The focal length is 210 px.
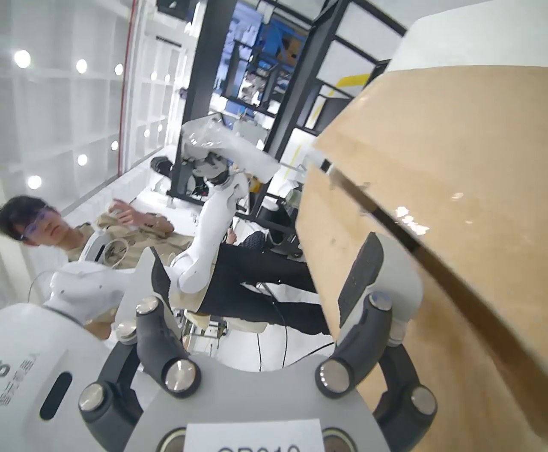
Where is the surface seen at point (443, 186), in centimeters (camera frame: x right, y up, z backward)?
(10.7, 2.9, -12.1)

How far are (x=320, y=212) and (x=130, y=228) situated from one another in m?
0.911

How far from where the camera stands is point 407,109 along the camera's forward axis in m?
0.172

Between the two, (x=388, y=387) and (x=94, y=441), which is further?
(x=94, y=441)

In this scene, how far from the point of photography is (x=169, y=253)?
90.3cm

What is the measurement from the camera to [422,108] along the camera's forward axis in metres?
0.158

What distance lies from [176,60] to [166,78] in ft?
1.547

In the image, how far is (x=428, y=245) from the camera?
0.115m

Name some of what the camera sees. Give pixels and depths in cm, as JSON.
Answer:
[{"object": "box", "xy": [449, 193], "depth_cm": 11.6}]

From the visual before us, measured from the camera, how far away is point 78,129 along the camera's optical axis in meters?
3.624

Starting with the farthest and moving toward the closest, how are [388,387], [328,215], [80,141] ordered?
[80,141] → [328,215] → [388,387]

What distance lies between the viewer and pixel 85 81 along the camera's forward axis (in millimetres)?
3363

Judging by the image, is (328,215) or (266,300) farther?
(266,300)

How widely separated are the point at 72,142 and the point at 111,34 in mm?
2170

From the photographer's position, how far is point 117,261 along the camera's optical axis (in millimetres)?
857

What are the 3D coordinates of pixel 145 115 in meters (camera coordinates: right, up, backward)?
(-3.078, 2.958, -5.010)

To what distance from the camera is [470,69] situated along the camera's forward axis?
12.9cm

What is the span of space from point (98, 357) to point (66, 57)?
15.838ft
